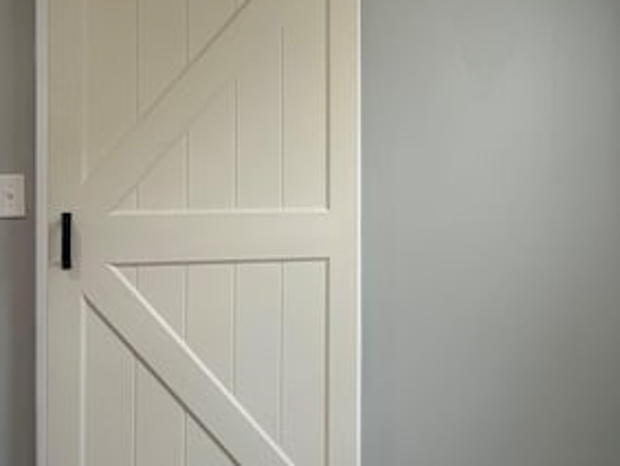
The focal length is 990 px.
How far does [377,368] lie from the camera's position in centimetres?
339

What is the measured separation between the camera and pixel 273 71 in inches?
126

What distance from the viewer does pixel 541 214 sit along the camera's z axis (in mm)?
3468

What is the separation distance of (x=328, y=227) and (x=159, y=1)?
0.90m

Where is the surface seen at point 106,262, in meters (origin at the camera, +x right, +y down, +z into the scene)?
(-0.63, 0.09, 3.17)

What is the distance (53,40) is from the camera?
10.1 feet

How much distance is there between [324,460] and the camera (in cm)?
334

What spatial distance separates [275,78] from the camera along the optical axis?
321 cm

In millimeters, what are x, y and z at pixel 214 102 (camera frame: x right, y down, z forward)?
(-302, -418, 3181)

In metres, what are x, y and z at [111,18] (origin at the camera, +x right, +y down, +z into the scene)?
(-0.62, -0.67, 3.11)

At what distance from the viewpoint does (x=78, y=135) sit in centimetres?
311

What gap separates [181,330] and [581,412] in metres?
1.44

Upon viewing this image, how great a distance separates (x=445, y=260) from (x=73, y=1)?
148 centimetres

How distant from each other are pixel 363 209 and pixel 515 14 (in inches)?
34.5

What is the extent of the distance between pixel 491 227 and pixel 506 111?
0.41m

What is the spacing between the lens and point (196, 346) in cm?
323

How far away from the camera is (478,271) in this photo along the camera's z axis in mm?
3430

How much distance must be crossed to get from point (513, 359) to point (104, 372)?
1.37m
